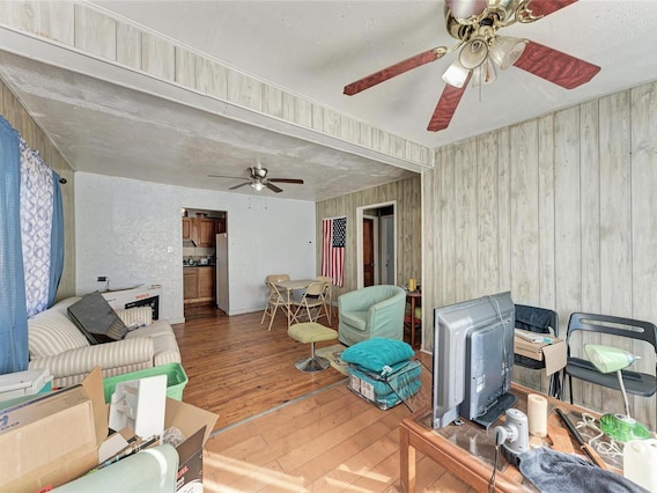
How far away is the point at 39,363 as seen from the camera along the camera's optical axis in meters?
1.54

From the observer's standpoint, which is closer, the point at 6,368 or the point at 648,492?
the point at 648,492

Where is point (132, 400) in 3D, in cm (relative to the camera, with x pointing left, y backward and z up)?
(85, -111, -66)

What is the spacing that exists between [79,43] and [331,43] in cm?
123

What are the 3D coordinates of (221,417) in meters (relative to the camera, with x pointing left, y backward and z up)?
(0.82, -1.98, -1.30)

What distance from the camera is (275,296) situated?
4.77 m

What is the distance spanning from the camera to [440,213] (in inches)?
119

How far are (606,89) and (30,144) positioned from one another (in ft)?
14.7

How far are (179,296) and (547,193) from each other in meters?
5.10

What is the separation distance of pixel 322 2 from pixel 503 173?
2.17 m

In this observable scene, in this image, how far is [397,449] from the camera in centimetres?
168

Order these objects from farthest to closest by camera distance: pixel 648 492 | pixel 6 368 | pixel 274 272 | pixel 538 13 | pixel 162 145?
pixel 274 272 → pixel 162 145 → pixel 6 368 → pixel 538 13 → pixel 648 492

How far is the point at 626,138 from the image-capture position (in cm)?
194

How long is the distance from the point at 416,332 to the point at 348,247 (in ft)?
6.89

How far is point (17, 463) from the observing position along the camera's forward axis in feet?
2.26

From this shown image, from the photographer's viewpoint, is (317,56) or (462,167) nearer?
(317,56)

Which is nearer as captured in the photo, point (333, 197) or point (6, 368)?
point (6, 368)

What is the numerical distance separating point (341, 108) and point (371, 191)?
8.93 ft

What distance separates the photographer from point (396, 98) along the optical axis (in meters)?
2.04

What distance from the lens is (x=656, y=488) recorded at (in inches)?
29.8

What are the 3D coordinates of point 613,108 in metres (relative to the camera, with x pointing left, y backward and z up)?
(-2.09, -1.99, 1.02)

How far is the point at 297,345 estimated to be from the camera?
11.2ft

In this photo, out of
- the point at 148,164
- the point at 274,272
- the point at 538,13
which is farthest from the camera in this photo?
the point at 274,272
